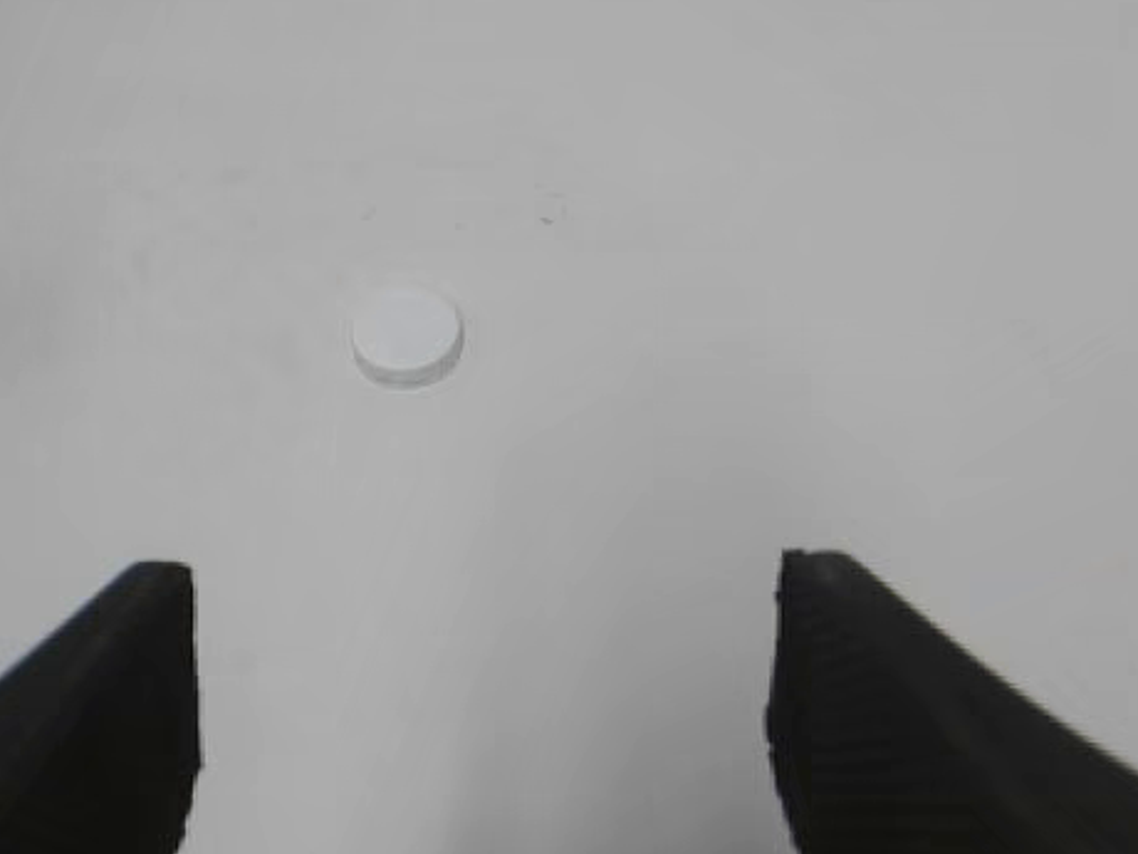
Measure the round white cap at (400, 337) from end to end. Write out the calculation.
Physical size: about 3.9 cm
Edges: (355, 337), (463, 337)
Size in the image = 463 - 355 = 108 px
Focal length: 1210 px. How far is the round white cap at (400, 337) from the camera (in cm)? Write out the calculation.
Distance from the camera = focal length * physical size / size in the image = 1210 * 3.9 / 108 = 43.7 cm
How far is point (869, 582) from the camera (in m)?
0.111
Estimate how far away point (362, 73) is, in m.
0.523
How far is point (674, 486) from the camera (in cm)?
40.1
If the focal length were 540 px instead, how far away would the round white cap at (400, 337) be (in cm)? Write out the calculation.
Distance from the camera = focal length * physical size / size in the image = 540 * 3.9 / 108 = 19.5 cm
